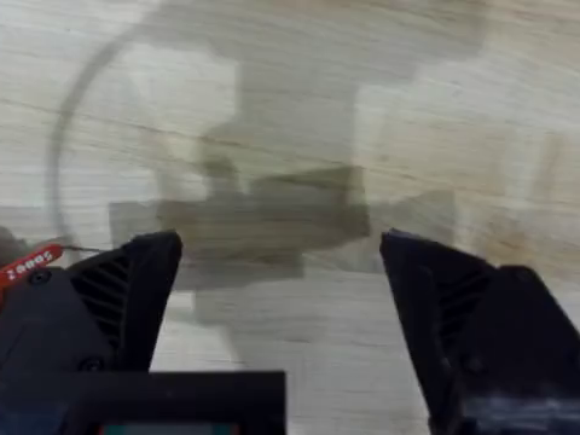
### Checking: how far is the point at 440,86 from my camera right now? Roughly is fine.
around 9 inches

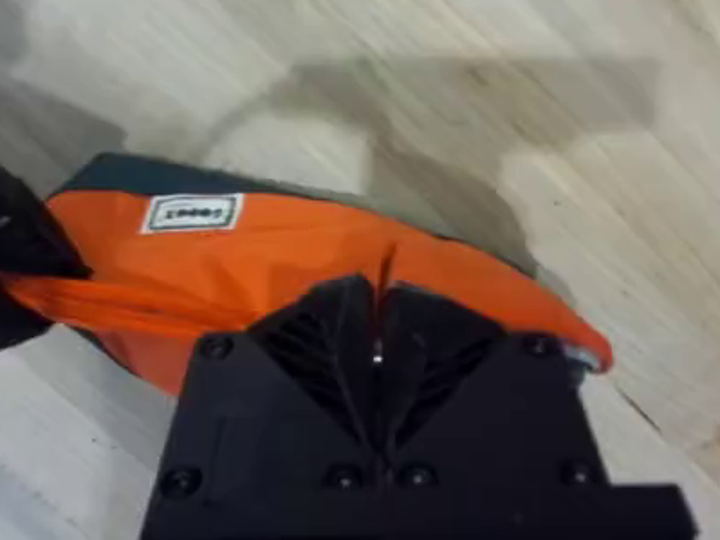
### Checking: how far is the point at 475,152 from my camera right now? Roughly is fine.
around 11 inches

